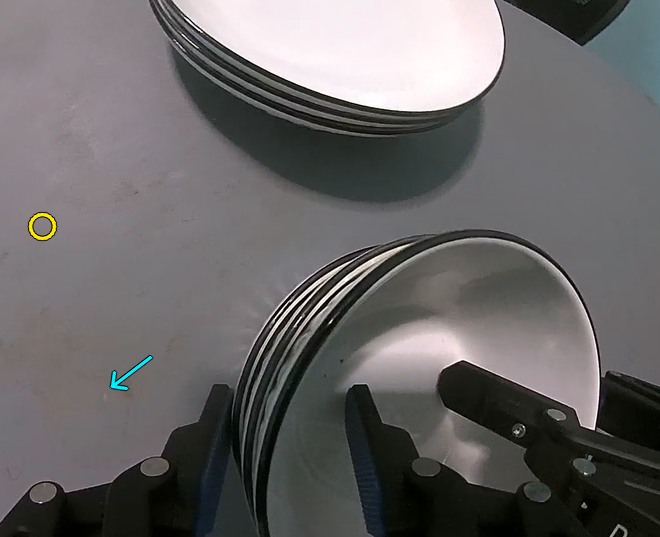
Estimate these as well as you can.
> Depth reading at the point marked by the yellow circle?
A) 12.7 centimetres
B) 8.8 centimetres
A) 12.7 centimetres
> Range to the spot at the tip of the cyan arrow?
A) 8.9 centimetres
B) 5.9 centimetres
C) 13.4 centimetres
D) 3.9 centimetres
C) 13.4 centimetres
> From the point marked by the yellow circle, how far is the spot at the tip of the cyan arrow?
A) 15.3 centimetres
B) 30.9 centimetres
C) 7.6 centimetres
C) 7.6 centimetres
